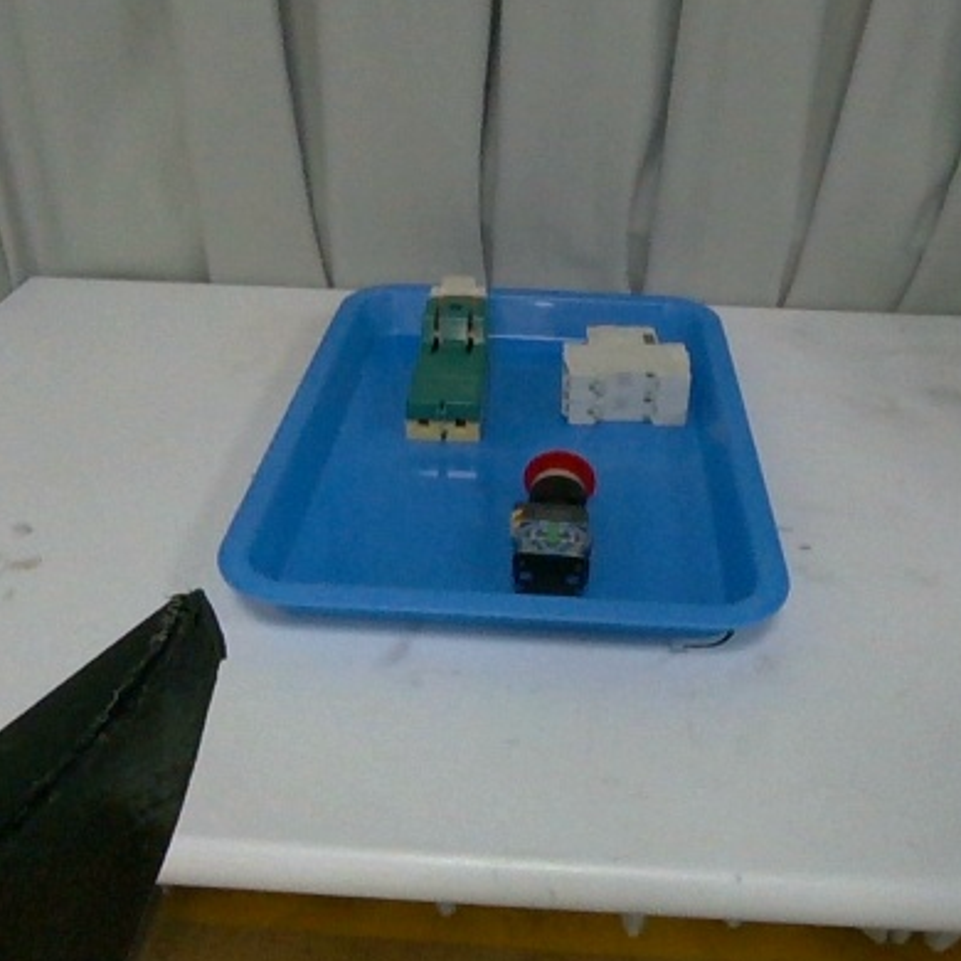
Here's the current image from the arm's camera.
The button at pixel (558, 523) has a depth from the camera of 48.1cm.
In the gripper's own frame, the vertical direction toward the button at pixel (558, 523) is down.
